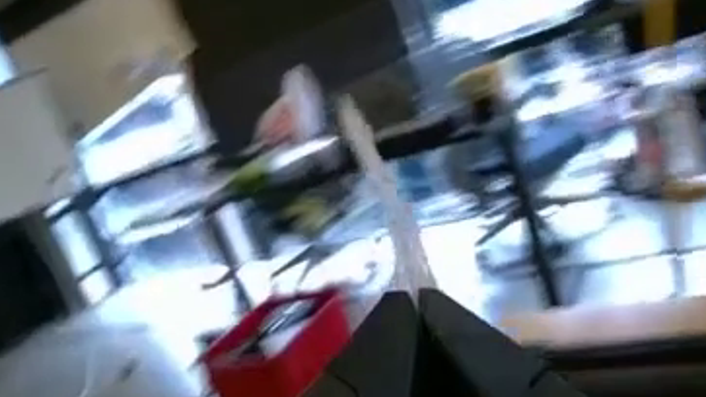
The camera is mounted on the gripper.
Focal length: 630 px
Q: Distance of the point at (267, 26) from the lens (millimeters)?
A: 3506 millimeters
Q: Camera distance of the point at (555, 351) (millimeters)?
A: 580 millimeters
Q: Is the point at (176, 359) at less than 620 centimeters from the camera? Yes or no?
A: yes
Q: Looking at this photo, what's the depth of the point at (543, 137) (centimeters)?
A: 303.8 centimeters
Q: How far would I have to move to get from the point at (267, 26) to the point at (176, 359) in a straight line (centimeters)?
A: 185.9 centimeters
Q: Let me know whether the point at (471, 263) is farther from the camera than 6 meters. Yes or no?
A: no
